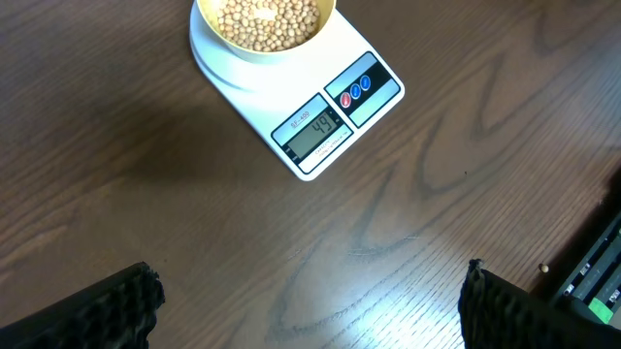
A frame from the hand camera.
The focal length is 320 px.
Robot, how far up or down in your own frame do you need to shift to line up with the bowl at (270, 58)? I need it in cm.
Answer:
In the eye-in-hand camera, the up/down gap between the gripper's aim and the bowl at (270, 58) is 4.2 centimeters up.
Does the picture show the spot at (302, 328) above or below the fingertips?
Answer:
The spot at (302, 328) appears below the fingertips in the picture.
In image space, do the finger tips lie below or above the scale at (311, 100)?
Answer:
In the shot, the finger tips are below the scale at (311, 100).
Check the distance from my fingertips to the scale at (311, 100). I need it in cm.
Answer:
The Euclidean distance from the gripper fingertips to the scale at (311, 100) is 25.1 centimeters.
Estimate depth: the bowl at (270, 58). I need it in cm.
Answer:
The image puts the bowl at (270, 58) at a depth of 27.6 centimeters.
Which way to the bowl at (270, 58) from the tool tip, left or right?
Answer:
Relative to the gripper, the bowl at (270, 58) is on the left.
